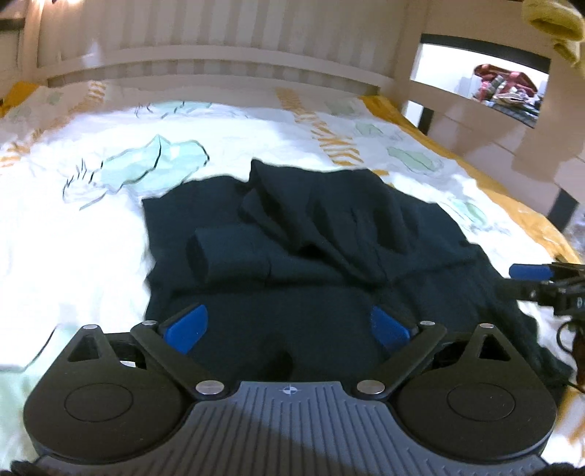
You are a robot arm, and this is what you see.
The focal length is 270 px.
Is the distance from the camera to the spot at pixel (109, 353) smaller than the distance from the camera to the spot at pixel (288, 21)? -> Yes.
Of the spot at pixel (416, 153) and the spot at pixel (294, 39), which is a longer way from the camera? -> spot at pixel (294, 39)
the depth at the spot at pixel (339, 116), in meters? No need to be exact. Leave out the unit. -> 0.90
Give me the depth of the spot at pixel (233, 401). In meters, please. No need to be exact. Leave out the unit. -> 0.06
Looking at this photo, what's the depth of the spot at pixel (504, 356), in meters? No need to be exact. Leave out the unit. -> 0.06
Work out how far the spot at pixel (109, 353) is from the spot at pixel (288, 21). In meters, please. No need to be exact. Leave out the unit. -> 1.32
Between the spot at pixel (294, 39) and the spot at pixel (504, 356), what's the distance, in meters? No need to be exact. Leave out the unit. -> 1.31
